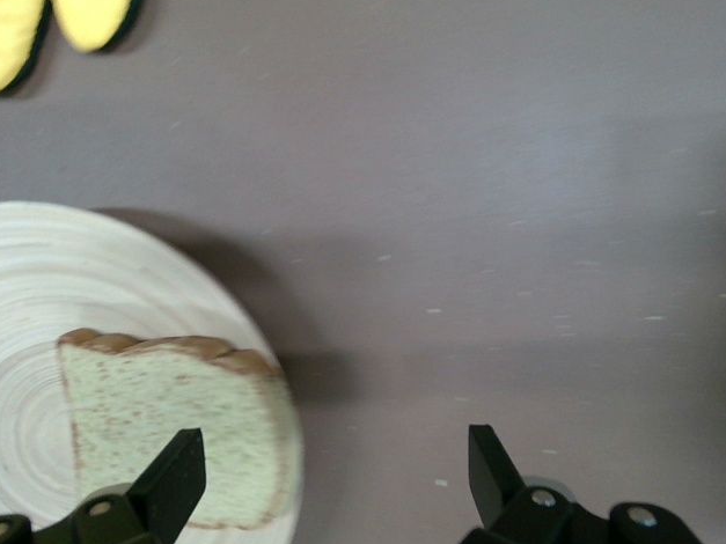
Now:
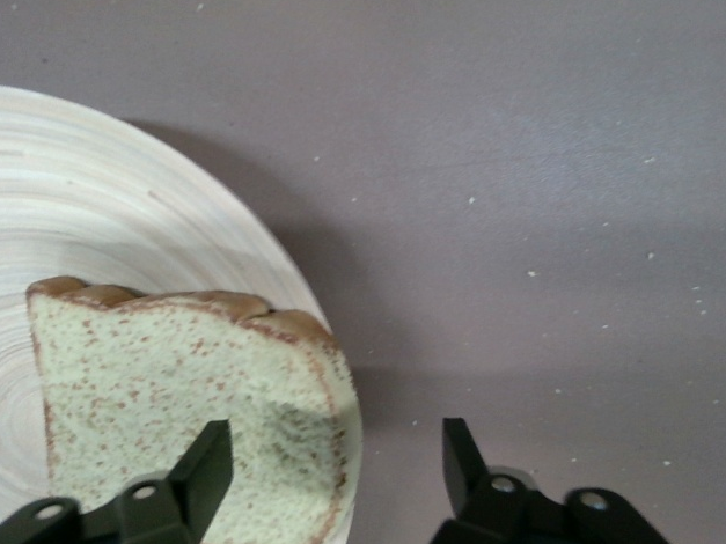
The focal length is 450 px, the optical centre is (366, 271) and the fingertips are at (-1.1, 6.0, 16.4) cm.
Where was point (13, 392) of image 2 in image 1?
[47, 415]
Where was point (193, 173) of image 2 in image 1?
[173, 254]
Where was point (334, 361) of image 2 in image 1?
[275, 386]
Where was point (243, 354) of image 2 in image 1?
[212, 383]
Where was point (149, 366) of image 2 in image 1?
[147, 393]
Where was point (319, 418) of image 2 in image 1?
[267, 427]
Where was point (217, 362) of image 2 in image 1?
[194, 389]
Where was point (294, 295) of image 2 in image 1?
[250, 338]
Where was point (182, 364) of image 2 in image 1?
[170, 391]
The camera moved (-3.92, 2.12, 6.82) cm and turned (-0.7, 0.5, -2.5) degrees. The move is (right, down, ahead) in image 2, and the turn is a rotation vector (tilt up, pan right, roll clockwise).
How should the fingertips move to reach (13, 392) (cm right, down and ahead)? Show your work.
Same point in image 1: (47, 415)
Lens distortion: small
Without the rotation = (47, 415) rotated by (0.7, -0.5, 2.5) degrees = (36, 396)
Disparity in x = 36 - 13 = 23 px
Pixels from centre = 36 - 366 = -330 px
Depth = (focal length * move right - pixels from centre * move ahead) / disparity = (450 * (-3.92) - (-330) * 6.82) / 23 = (-1764 - (-2250.6)) / 23 = 486.6 / 23 = 21.2 cm
Right of the camera: about -16.9 cm
Down from the camera: about 5.8 cm
Offset = (right, down, depth) - fingertips = (-16.9, 5.8, 21.2) - (-1.1, 6.0, 16.4) = (-15.8, -0.2, 4.8) cm
Between the fingers? no
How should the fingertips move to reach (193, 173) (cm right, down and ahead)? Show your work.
Same point in image 1: (173, 254)
Lens distortion: small
Without the rotation = (173, 254) rotated by (0.7, -0.5, 2.5) degrees = (169, 240)
Disparity in y = 240 - 173 = 67 px
Pixels from centre = 240 - 271 = -31 px
Depth = (focal length * move down - pixels from centre * move ahead) / disparity = (450 * 2.12 - (-31) * 6.82) / 67 = (954 - (-211.42)) / 67 = 1165.42 / 67 = 17.4 cm
Right of the camera = (x - centre x) * depth / focal length = (193 - 366) * 17.4 / 450 = -6.7 cm
Down from the camera = (y - centre y) * depth / focal length = (173 - 271) * 17.4 / 450 = -3.8 cm
Offset = (right, down, depth) - fingertips = (-6.7, -3.8, 17.4) - (-1.1, 6.0, 16.4) = (-5.6, -9.8, 1.0) cm
Between the fingers? no
